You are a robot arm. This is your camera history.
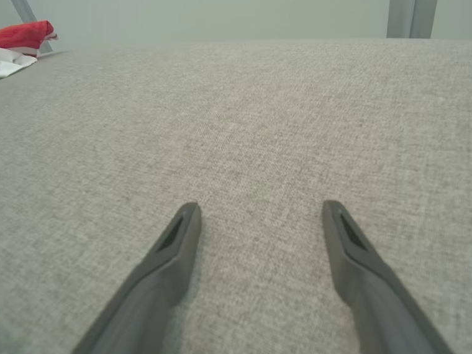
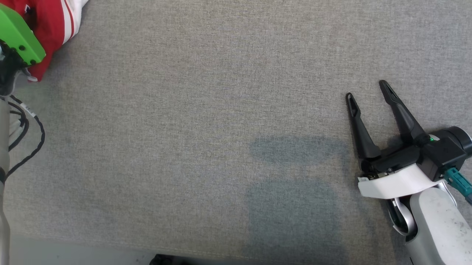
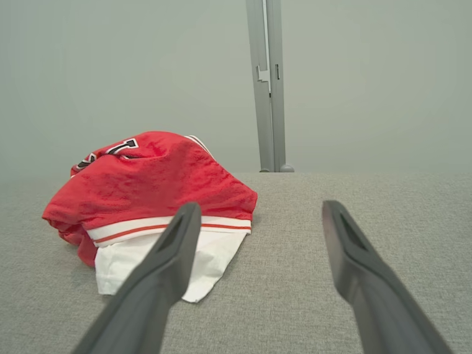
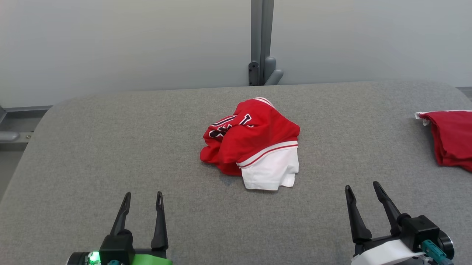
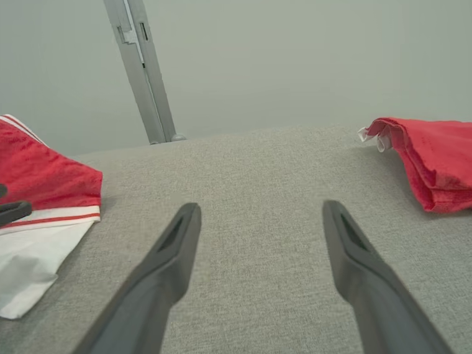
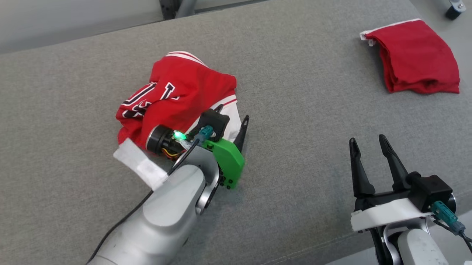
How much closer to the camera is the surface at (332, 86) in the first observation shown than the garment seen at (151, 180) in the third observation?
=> 0.132 m
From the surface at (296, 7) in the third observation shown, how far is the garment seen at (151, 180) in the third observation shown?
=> ~0.575 m
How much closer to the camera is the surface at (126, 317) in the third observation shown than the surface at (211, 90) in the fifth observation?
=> 0.679 m
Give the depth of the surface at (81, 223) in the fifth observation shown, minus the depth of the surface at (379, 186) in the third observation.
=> -0.136 m
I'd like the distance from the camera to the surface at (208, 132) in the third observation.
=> ~0.838 m
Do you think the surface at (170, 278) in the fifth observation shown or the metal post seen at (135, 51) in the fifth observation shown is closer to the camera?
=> The surface at (170, 278) in the fifth observation shown
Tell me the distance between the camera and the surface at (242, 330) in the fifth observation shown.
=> ~0.191 m
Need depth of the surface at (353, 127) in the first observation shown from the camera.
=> ~0.132 m
